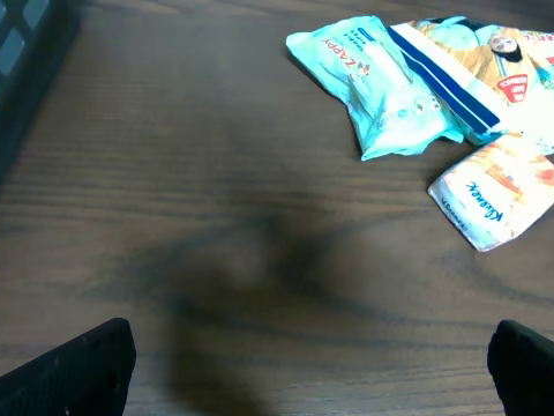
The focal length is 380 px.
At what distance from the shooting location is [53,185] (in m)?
0.241

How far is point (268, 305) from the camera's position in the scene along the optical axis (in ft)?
0.705

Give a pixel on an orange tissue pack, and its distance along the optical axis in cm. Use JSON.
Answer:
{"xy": [500, 190], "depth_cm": 22.4}

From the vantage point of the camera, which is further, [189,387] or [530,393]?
[189,387]

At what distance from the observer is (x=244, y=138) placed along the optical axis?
0.851ft

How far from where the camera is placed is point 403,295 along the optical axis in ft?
0.721

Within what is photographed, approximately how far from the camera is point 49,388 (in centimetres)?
7.4

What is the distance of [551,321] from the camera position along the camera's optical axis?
0.216 metres

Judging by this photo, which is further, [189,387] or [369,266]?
[369,266]

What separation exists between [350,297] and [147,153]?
0.521ft

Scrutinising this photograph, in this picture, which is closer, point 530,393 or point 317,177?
point 530,393

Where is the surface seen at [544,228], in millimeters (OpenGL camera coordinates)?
(183, -14, -241)

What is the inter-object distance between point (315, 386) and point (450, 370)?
78 millimetres

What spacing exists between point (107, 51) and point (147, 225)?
0.476 ft

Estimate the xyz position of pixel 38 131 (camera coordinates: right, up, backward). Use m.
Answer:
(-0.155, 0.050, -0.256)

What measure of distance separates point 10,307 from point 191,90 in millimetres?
171

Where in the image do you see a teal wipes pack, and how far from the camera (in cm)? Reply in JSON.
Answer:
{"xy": [381, 80], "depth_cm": 25.0}

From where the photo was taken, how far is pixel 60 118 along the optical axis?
26.1 cm

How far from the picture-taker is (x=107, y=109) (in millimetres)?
265
